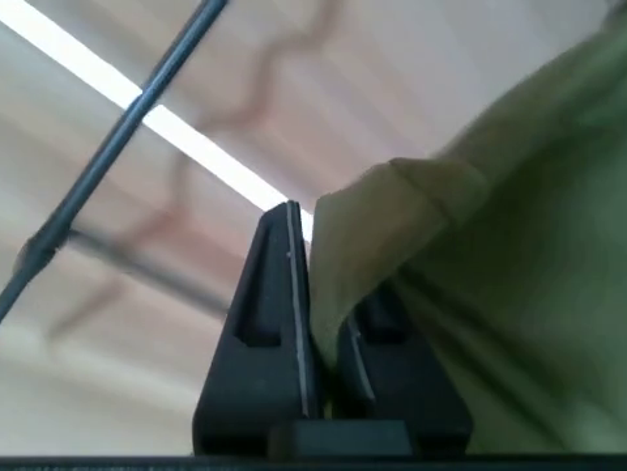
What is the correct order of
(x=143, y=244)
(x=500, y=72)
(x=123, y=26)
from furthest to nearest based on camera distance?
(x=500, y=72) > (x=143, y=244) > (x=123, y=26)

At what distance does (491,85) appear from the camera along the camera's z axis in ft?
2.918

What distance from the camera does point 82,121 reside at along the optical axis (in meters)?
0.596

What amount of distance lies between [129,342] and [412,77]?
2.329 ft

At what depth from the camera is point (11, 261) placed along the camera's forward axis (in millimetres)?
628

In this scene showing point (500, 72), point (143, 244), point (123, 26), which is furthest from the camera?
point (500, 72)

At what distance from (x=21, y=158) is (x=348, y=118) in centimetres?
52.7

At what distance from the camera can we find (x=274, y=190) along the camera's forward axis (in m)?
0.746

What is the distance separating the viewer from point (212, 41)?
25.22 inches

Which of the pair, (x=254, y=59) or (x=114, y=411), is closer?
(x=254, y=59)

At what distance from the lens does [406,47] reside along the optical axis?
77.3 cm

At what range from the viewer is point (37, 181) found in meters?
0.600

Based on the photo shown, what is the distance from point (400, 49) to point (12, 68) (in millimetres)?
605

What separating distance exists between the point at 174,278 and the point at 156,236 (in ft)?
0.269

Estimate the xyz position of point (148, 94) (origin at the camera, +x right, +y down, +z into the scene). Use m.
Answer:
(-0.180, -0.153, 0.453)

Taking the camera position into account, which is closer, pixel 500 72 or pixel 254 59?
pixel 254 59

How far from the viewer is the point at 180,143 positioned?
64.8 centimetres

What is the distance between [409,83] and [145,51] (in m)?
0.464

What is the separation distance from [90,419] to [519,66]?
1109 mm

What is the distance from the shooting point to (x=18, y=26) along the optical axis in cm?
51.0

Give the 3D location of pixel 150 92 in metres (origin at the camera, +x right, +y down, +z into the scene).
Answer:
(-0.177, -0.155, 0.453)

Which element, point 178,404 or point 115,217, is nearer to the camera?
point 115,217

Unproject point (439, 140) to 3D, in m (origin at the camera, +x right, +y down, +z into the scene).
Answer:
(0.249, -0.190, 0.889)
